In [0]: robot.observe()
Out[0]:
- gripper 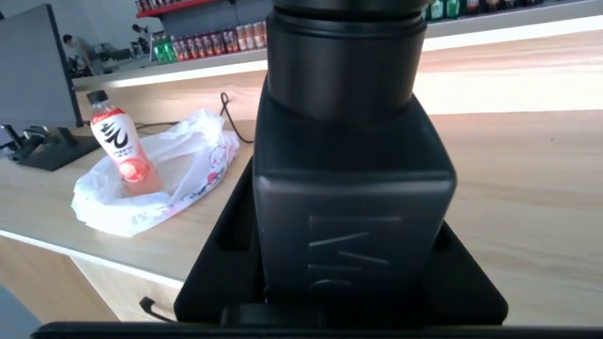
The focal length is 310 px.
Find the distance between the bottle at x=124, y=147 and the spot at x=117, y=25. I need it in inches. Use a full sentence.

Between the bottle at x=124, y=147 and the spot at x=117, y=25, the distance is 135.7 inches.

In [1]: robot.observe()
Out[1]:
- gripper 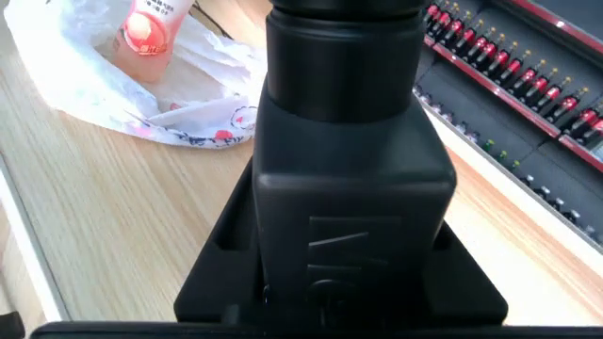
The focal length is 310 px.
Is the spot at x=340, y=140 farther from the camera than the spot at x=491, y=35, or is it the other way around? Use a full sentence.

Of the two, the spot at x=340, y=140 and the spot at x=491, y=35, the farther is the spot at x=491, y=35.

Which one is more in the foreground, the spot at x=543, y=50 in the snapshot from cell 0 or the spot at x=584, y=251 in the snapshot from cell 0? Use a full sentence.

Of the two, the spot at x=543, y=50 in the snapshot from cell 0 and the spot at x=584, y=251 in the snapshot from cell 0, the one nearest the camera is the spot at x=584, y=251 in the snapshot from cell 0.

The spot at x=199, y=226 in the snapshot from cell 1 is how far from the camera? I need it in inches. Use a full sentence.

The spot at x=199, y=226 in the snapshot from cell 1 lies at roughly 11.2 inches from the camera.

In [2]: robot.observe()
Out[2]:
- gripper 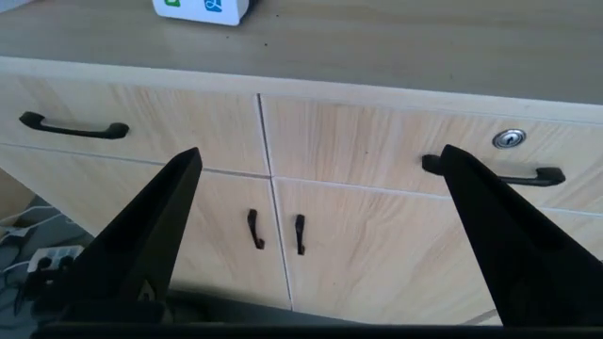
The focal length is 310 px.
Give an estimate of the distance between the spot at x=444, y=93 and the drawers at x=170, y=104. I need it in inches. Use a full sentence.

The real-world distance between the spot at x=444, y=93 and the drawers at x=170, y=104 is approximately 10.3 inches.

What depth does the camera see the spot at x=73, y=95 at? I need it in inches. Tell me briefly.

The spot at x=73, y=95 is at a depth of 12.4 inches.

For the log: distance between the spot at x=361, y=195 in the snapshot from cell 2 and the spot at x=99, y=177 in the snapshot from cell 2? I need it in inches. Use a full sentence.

The actual distance between the spot at x=361, y=195 in the snapshot from cell 2 and the spot at x=99, y=177 in the snapshot from cell 2 is close to 15.8 inches.

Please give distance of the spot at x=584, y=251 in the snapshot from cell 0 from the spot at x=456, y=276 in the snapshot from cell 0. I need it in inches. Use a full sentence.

The distance separating the spot at x=584, y=251 in the snapshot from cell 0 and the spot at x=456, y=276 in the snapshot from cell 0 is roughly 14.9 inches.

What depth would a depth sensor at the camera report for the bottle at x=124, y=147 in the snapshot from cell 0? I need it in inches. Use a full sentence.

Judging by eye, the bottle at x=124, y=147 in the snapshot from cell 0 is 21.9 inches from the camera.

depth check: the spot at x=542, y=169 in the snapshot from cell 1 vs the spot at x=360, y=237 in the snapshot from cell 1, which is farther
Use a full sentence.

Comparing the spot at x=542, y=169 in the snapshot from cell 1 with the spot at x=360, y=237 in the snapshot from cell 1, the object at greater depth is the spot at x=542, y=169 in the snapshot from cell 1.

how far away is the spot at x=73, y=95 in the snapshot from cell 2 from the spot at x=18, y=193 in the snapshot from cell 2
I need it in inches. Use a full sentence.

The segment joining the spot at x=18, y=193 in the snapshot from cell 2 and the spot at x=73, y=95 in the snapshot from cell 2 has a length of 53.9 inches.

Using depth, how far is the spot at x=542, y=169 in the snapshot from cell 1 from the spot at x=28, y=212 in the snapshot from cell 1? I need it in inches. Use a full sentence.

The straight-line distance between the spot at x=542, y=169 in the snapshot from cell 1 and the spot at x=28, y=212 in the snapshot from cell 1 is 88.9 inches.

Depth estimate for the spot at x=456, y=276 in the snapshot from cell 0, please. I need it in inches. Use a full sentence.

The z-distance from the camera to the spot at x=456, y=276 in the snapshot from cell 0 is 2.9 inches.

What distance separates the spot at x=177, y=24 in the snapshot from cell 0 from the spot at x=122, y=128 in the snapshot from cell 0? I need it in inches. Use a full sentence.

Measured in 3D, the distance from the spot at x=177, y=24 in the snapshot from cell 0 to the spot at x=122, y=128 in the snapshot from cell 0 is 85.3 inches.

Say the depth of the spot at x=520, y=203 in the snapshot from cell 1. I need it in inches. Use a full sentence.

The spot at x=520, y=203 in the snapshot from cell 1 lies at roughly 15.1 inches from the camera.

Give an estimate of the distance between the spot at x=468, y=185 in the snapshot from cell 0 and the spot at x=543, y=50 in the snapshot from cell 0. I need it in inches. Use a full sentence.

As the crow flies, the spot at x=468, y=185 in the snapshot from cell 0 to the spot at x=543, y=50 in the snapshot from cell 0 is 11.4 inches.

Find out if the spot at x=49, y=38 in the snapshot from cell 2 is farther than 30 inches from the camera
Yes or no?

no

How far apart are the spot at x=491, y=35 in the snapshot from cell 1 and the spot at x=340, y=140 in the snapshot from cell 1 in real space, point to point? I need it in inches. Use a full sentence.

The distance from the spot at x=491, y=35 in the snapshot from cell 1 to the spot at x=340, y=140 in the snapshot from cell 1 is 91.2 inches.

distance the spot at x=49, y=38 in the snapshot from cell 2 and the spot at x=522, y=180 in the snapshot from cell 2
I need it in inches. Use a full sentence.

The distance separating the spot at x=49, y=38 in the snapshot from cell 2 and the spot at x=522, y=180 in the snapshot from cell 2 is roughly 21.0 inches.

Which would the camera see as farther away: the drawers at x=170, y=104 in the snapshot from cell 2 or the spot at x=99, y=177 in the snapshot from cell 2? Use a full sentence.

In terms of distance to the camera, between the drawers at x=170, y=104 in the snapshot from cell 2 and the spot at x=99, y=177 in the snapshot from cell 2 the larger belongs to the spot at x=99, y=177 in the snapshot from cell 2.

